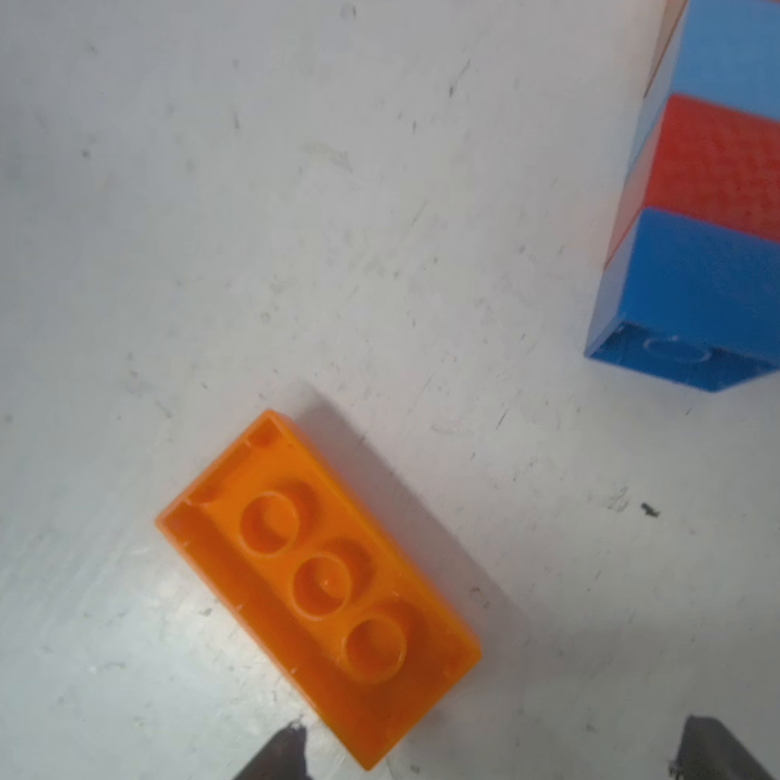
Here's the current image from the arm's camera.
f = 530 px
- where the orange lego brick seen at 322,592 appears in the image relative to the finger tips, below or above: above
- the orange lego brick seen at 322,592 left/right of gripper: left
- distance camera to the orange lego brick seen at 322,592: 111mm
